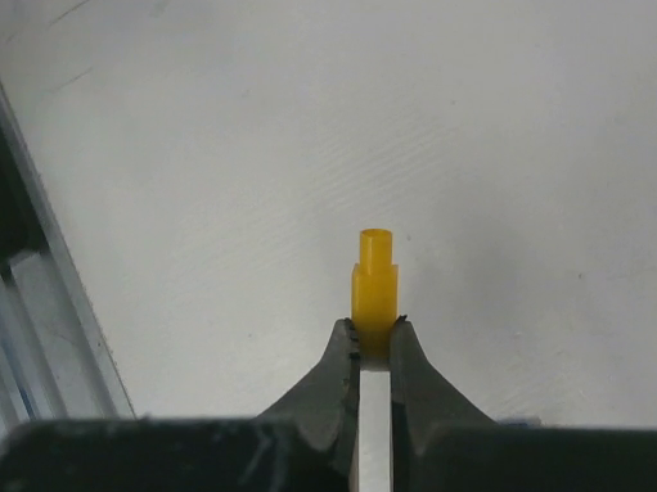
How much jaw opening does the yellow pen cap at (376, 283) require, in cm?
1.3 centimetres
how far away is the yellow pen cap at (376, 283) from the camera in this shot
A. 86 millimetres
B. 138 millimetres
B.
